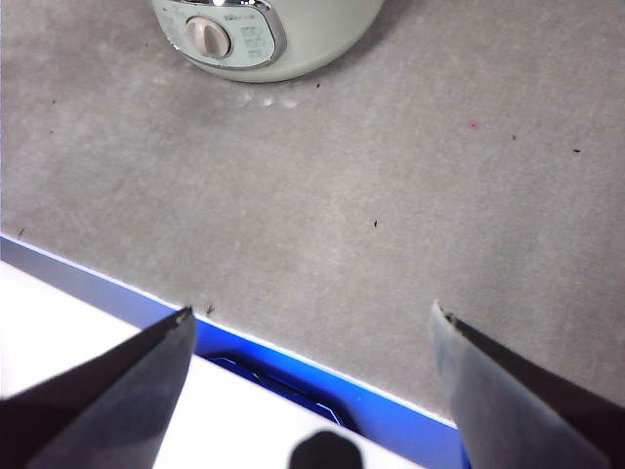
**Question:** How far do the arm's fingertips sit from the pot at pixel 269,33? No need to be exact.
**Answer:** 12 inches

